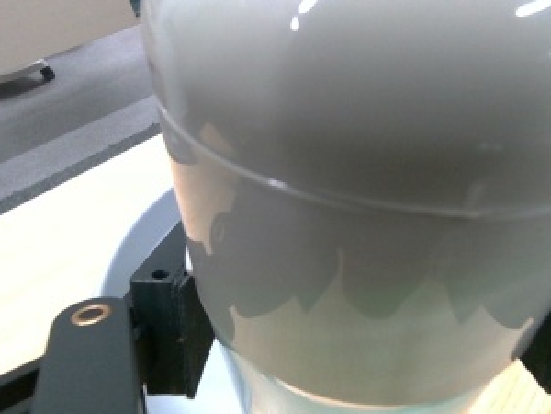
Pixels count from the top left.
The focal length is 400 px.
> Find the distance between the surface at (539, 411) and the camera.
The camera is 21.9 centimeters from the surface at (539, 411).
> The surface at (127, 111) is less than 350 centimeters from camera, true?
Yes.
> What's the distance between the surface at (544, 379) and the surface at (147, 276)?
Somewhere around 7.8 centimeters.
